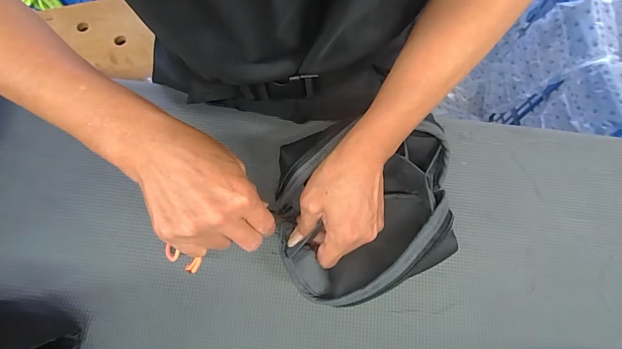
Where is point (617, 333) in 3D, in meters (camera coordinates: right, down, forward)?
(0.293, 0.152, 0.328)

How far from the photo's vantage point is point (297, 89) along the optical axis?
1.066 ft

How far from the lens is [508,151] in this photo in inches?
15.17

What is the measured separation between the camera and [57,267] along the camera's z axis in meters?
0.348

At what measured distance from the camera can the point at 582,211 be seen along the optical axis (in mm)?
367

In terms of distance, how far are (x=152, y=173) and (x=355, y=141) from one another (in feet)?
0.494

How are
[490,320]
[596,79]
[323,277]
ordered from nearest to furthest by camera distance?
[323,277] < [490,320] < [596,79]

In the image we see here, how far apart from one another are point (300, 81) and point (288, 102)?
3.5 cm

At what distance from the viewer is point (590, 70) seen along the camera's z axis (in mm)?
817

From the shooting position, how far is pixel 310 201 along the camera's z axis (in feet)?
0.915

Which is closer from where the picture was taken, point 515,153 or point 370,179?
point 370,179

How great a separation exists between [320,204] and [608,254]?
314mm

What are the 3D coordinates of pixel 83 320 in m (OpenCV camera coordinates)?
(-0.215, 0.139, 0.324)

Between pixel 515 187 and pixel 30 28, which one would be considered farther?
pixel 515 187

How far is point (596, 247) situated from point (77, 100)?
1.585ft

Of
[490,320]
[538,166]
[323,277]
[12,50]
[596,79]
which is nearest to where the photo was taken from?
[12,50]

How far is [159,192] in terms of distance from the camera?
0.231m

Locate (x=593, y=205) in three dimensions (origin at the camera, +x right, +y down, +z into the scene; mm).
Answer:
(303, 34, 369)

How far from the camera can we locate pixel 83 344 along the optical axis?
1.033 feet

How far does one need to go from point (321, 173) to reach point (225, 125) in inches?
6.42

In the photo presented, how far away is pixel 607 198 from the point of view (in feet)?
1.223

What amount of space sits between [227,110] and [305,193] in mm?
169
